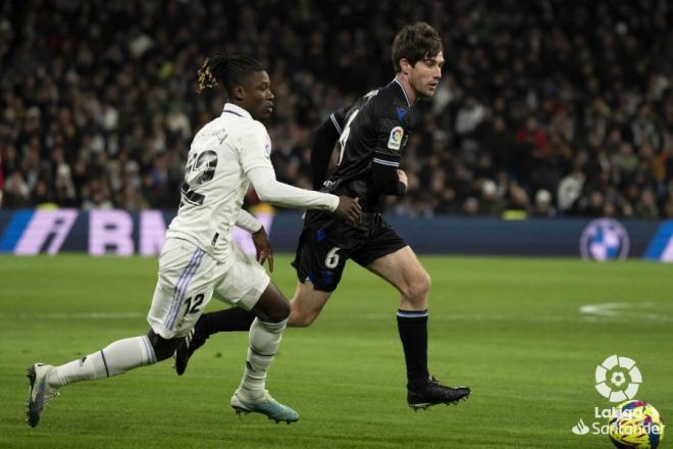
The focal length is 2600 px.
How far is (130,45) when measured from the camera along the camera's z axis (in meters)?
57.4

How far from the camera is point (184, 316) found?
14094 millimetres

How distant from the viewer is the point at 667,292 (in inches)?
1473

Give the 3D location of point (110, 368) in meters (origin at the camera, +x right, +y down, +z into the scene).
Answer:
(-1.22, 0.78, 14.09)

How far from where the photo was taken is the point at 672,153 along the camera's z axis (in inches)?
2297

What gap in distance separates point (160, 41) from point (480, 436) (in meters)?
43.2

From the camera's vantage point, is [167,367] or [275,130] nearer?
[167,367]

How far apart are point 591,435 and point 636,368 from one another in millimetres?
6271

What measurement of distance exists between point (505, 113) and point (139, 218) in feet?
46.4

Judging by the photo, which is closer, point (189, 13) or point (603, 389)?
point (603, 389)

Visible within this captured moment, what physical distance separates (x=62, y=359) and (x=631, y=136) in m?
40.7

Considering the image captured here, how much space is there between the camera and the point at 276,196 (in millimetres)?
13992

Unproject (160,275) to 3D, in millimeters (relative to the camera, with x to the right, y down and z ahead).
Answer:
(-949, 272, 14039)

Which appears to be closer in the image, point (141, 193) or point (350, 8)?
point (141, 193)

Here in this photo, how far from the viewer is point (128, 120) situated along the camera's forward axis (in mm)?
53625

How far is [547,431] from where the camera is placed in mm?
15078

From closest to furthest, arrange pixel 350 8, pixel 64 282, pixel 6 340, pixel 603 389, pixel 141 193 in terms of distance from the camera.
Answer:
pixel 603 389, pixel 6 340, pixel 64 282, pixel 141 193, pixel 350 8

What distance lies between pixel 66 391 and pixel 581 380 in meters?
4.35

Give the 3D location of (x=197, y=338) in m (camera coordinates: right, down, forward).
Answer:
(-0.91, 0.74, 16.92)

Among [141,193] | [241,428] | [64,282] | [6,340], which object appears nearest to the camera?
[241,428]

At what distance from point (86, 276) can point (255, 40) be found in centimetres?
2017

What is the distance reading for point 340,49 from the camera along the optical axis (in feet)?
202

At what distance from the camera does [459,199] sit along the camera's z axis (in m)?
54.4
